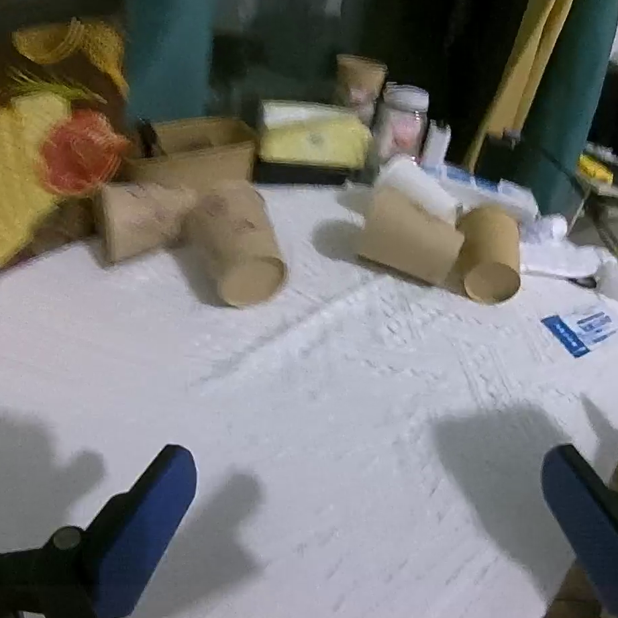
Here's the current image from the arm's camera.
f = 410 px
Input: If the blue card at 584,331 is nudged a bit to the left in the camera view, does the horizontal gap between it and the paper cups shrink?
A) no B) yes
Output: B
Input: If a caption for this image read 'the blue card at 584,331 is on the right, the paper cups is on the left', would the caption contain an error?
A) no B) yes
Output: A
